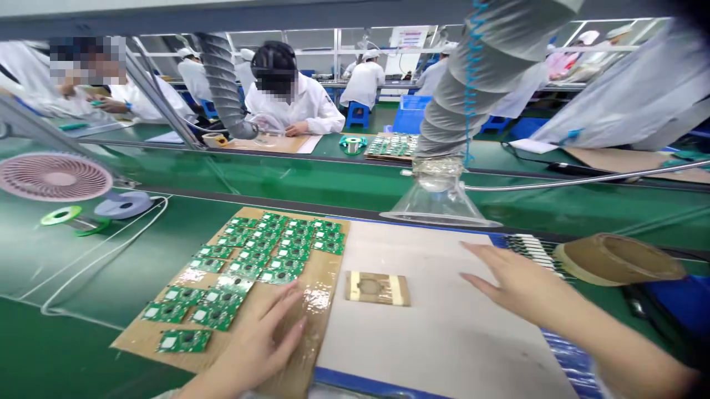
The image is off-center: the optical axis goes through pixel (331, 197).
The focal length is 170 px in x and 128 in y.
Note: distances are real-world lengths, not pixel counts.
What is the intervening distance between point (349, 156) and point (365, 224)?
1.650ft

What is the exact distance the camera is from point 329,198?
0.83m

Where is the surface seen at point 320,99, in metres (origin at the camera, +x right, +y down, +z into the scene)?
(-0.059, -0.680, 0.906)

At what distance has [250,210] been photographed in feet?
1.54

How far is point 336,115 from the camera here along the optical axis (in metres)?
1.00

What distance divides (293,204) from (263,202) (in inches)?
3.30

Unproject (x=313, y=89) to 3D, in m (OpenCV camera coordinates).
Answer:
(-0.092, -0.739, 0.890)

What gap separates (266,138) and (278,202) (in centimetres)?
61.4

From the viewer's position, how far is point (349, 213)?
453 millimetres

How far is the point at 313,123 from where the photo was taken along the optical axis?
0.93 meters

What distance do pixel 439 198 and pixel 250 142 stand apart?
0.88 metres

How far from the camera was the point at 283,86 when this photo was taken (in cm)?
82.5

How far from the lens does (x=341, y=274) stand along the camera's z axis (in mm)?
338

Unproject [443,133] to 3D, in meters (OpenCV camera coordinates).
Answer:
(0.164, -0.124, 0.254)

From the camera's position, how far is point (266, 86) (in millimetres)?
800

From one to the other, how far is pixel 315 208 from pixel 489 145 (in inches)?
39.87

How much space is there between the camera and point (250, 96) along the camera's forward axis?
96.3cm
